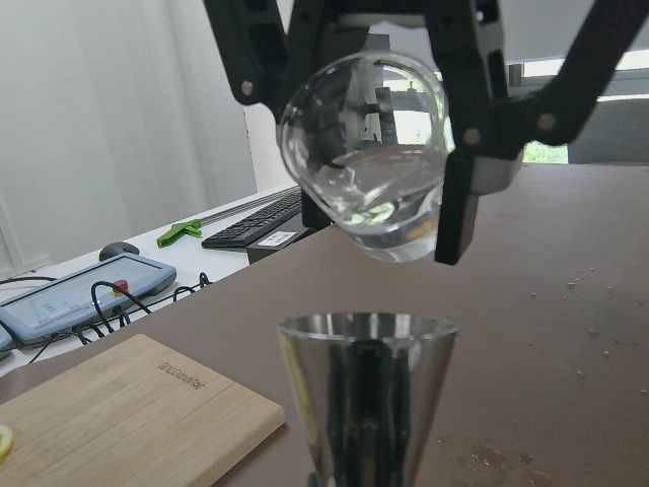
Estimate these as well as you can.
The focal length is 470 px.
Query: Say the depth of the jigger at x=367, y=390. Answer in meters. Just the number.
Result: 0.102
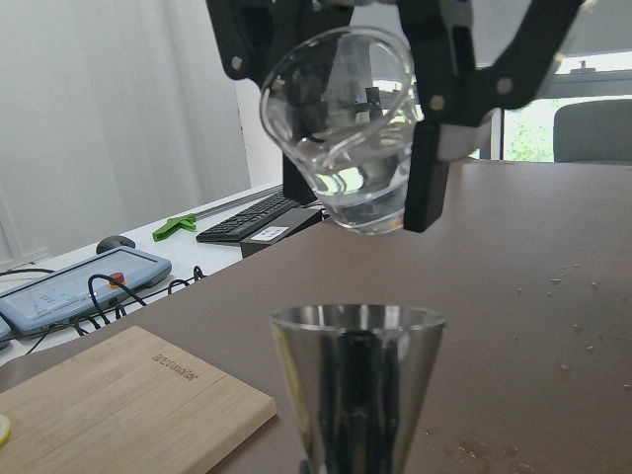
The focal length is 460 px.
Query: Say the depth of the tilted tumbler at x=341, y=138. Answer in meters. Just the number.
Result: 0.149
